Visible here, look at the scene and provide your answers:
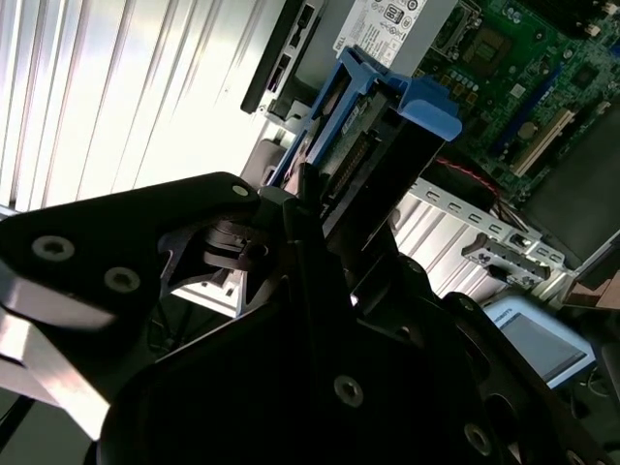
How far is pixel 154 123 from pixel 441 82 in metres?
0.332

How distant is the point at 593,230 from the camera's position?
39.0cm

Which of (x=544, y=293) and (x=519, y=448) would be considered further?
(x=544, y=293)

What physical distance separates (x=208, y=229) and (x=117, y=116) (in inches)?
16.68

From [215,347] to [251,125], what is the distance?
0.416 meters

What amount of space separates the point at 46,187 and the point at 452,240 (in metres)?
0.556

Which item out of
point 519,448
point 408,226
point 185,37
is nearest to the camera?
point 519,448

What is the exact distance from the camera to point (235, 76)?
428 mm

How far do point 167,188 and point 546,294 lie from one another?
638 millimetres

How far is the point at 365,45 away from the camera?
0.267m

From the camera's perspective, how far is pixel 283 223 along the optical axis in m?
0.114

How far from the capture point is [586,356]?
0.600 meters

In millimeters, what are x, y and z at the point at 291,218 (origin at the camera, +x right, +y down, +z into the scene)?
(-5, -3, 110)

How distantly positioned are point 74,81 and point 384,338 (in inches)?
19.26

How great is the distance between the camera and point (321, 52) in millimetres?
270

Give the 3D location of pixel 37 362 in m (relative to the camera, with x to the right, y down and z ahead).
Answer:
(-0.049, 0.024, 0.069)

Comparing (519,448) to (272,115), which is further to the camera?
(272,115)

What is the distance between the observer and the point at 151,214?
8.6 cm

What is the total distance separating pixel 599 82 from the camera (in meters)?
0.409

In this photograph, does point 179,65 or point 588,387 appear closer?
point 179,65

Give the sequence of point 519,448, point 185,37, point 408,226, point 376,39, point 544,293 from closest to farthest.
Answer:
point 519,448 < point 376,39 < point 185,37 < point 408,226 < point 544,293

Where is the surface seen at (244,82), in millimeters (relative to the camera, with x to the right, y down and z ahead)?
(-72, -167, 431)

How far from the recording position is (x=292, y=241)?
0.100 m
